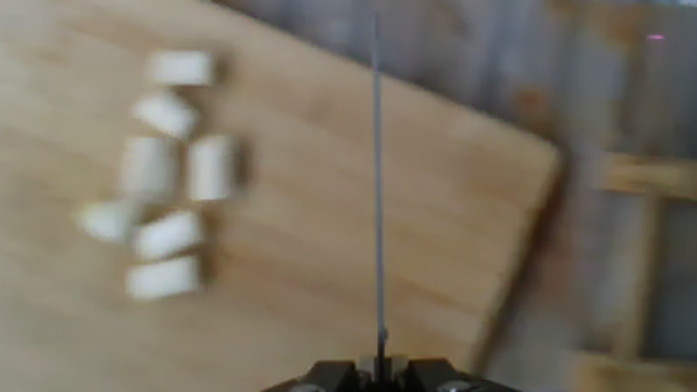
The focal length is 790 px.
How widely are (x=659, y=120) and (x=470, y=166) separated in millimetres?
113

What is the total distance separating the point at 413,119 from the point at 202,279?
0.141m

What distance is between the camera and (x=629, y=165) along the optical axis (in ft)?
1.403

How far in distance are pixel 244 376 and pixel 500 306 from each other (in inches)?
5.59

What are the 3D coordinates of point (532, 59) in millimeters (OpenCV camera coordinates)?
(102, -76, 435)

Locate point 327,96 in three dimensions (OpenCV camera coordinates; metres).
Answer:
(-0.011, -0.053, 0.422)

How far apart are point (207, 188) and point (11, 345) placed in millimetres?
131

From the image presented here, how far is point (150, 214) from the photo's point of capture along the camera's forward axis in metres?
0.427

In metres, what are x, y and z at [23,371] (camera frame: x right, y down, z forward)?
(-0.169, 0.091, 0.435)

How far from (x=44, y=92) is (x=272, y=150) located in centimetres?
12.1

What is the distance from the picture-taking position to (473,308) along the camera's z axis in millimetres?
429

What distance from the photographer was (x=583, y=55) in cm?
43.5

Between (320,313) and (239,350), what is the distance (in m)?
0.047

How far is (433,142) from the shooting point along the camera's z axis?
16.64 inches

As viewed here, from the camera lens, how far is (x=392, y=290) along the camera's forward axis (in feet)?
1.408

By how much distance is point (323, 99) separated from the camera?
422 millimetres

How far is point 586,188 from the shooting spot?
440 mm

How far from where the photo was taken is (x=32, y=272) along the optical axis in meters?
0.431
